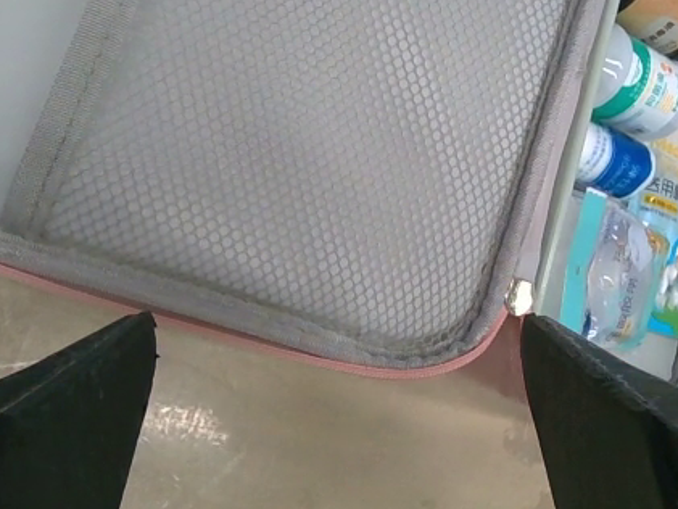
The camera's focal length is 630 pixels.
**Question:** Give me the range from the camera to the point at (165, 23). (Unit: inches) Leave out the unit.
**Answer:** 7.4

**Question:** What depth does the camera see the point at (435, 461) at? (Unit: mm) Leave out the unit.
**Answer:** 322

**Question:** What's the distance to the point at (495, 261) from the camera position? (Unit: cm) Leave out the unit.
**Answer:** 22.7

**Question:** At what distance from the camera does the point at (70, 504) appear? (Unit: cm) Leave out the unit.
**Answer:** 10.8

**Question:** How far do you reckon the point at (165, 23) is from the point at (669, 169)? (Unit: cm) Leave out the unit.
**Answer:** 30.1

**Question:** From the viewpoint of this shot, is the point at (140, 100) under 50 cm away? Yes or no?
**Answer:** yes

